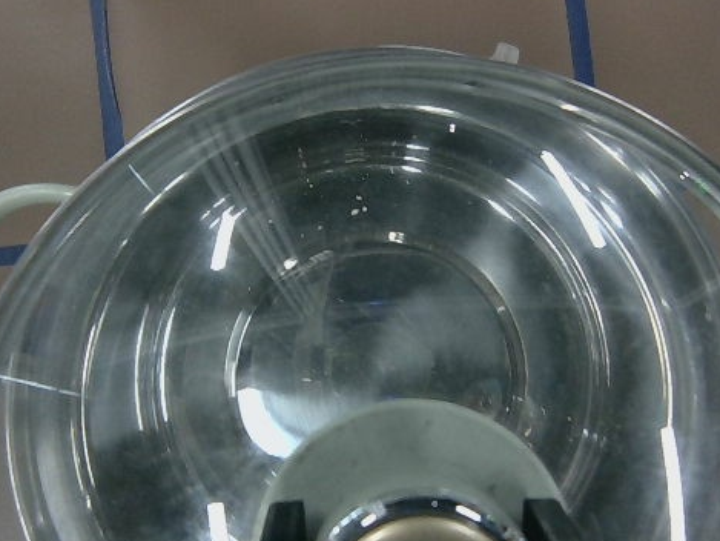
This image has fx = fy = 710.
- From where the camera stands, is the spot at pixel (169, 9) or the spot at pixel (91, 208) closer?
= spot at pixel (91, 208)
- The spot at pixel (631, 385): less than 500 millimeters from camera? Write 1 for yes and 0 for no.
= 1
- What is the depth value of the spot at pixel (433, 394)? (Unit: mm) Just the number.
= 285
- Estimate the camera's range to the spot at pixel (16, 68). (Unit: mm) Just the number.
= 379
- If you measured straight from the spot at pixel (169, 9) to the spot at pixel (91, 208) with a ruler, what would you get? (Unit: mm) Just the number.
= 221
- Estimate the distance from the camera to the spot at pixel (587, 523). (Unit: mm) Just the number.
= 256
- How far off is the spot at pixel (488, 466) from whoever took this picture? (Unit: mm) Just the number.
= 150
